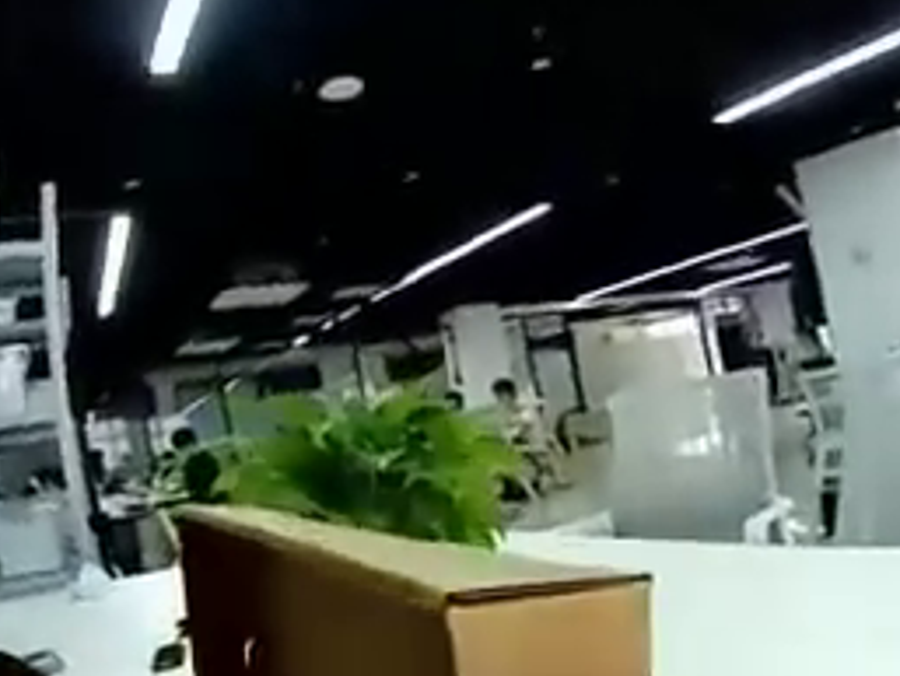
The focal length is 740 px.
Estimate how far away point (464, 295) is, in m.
5.176
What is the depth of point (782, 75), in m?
3.599
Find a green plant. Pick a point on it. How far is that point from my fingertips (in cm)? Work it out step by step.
Where the fingertips would meet: pixel (591, 662), depth ≈ 12.8 cm
Green plant: pixel (397, 460), depth ≈ 76.8 cm
Ahead = object depth - fingertip depth = 76.8 - 12.8 = 64.0 cm
Right of the fingertips ≈ -15.1 cm
Down from the fingertips ≈ 5.0 cm
Distance = √(ahead² + right² + down²) = √(64.0² + (-15.1)² + 5.0²) = 65.9 cm
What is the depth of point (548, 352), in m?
4.945
